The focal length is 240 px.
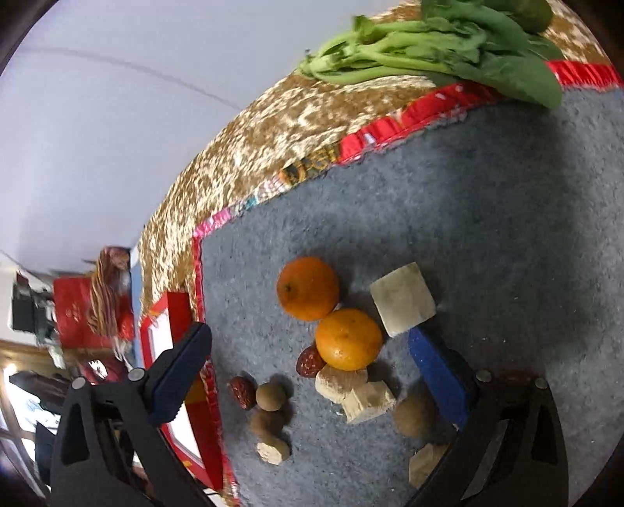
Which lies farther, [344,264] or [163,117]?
[163,117]

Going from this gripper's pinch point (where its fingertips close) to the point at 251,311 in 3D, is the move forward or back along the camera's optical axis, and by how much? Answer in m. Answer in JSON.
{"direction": "forward", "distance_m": 0.040}

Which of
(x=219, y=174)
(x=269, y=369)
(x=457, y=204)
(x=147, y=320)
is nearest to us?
(x=457, y=204)

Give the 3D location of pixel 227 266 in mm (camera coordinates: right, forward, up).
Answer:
(-67, 189, -6)

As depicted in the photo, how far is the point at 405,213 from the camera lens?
0.342 ft

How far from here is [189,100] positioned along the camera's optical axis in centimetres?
19.5

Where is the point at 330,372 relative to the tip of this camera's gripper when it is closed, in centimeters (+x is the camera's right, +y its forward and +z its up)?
(1.0, -1.4, -2.3)

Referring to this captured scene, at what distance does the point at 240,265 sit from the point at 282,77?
187 millimetres

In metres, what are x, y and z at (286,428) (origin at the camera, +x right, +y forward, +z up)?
(-0.017, 0.144, -0.124)

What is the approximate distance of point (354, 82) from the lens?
12.9cm

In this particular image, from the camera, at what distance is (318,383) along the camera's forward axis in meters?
0.12

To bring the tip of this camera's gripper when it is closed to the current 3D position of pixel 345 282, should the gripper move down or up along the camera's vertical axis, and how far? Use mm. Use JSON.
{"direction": "up", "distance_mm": 24}

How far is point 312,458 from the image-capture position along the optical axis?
0.416 ft

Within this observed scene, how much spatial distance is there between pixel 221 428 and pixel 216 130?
0.34 meters

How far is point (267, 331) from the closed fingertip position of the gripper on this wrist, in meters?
0.04

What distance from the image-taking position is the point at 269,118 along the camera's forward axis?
0.593 ft

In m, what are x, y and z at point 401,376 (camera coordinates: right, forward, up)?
(0.045, 0.103, -0.059)

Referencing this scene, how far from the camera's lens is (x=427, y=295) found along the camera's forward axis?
0.299 ft

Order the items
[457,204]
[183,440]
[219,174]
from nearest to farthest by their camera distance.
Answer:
[457,204]
[219,174]
[183,440]

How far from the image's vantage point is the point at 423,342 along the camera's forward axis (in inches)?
3.42

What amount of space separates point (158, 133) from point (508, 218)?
0.34m

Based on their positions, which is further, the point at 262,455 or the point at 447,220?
the point at 262,455

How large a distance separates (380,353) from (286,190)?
11.1 centimetres

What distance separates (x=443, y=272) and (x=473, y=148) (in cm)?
5.7

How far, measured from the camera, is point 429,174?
9.4 centimetres

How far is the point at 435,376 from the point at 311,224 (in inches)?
4.05

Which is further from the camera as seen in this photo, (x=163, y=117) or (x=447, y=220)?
(x=163, y=117)
